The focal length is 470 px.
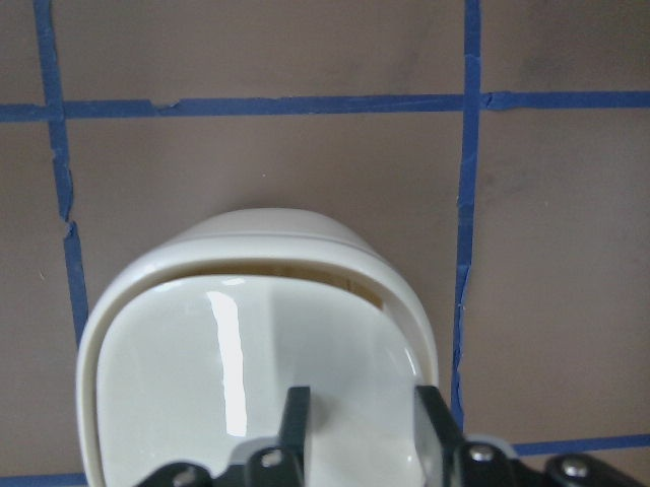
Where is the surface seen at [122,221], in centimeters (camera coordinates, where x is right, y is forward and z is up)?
(-12.6, 28.2, 1.1)

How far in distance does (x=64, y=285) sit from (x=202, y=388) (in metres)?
0.166

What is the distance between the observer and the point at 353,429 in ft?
0.580

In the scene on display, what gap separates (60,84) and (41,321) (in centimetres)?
14.4

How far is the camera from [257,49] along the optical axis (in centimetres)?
26.8

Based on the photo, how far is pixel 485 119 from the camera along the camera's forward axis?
286 millimetres

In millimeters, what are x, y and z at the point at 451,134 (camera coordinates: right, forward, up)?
(73, 286, 65)

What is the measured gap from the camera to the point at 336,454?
17.9cm

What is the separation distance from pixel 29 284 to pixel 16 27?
0.148m

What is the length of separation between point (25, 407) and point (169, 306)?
21.7cm

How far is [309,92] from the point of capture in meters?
0.275

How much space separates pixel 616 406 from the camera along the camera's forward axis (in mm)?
334

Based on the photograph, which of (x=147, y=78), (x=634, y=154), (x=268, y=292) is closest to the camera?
(x=268, y=292)

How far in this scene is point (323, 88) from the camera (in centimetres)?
27.5

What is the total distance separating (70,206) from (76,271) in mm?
40

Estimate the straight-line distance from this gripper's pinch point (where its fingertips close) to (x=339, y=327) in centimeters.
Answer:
3.1

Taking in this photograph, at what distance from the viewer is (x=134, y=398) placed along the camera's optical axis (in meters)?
0.167

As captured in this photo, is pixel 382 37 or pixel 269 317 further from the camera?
pixel 382 37

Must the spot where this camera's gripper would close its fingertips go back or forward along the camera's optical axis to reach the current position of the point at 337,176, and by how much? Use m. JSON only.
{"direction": "forward", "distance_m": 0.127}

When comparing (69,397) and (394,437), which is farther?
(69,397)

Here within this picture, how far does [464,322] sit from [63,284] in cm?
25.6

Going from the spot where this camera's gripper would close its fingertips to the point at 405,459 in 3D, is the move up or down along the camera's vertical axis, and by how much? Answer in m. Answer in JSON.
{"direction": "down", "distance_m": 0.024}

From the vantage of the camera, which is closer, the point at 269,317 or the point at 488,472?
the point at 488,472

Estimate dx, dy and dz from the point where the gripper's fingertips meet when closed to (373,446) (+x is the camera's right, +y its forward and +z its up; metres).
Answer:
(0.005, 0.018, -0.018)

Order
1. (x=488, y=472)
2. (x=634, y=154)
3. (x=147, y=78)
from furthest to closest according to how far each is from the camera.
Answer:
(x=634, y=154)
(x=147, y=78)
(x=488, y=472)

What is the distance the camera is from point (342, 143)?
0.283 meters

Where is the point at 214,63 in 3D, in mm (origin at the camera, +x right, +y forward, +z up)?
(-66, 268, 101)
